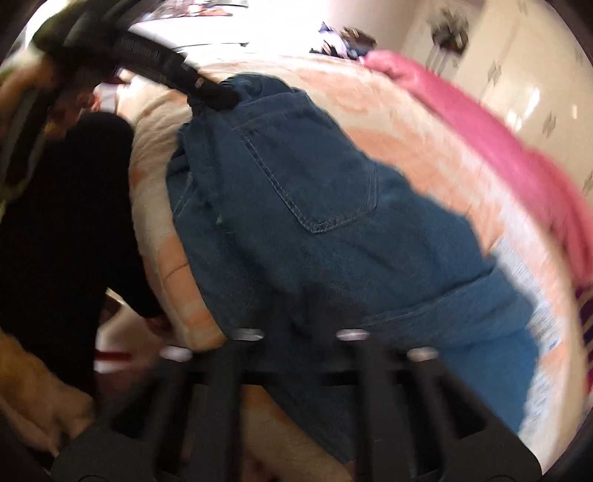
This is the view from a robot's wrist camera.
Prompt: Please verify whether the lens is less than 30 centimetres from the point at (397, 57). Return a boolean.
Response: false

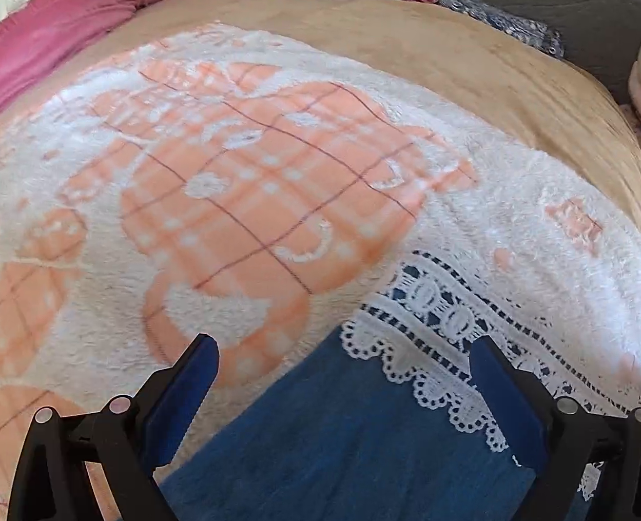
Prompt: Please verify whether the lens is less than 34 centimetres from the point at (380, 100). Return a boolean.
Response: true

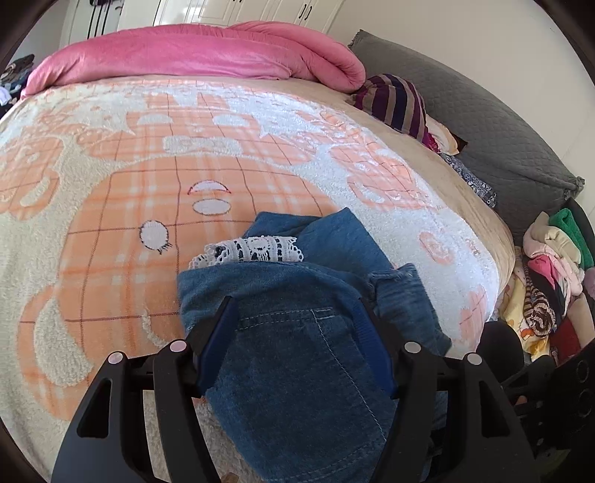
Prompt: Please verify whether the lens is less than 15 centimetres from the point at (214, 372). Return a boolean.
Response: true

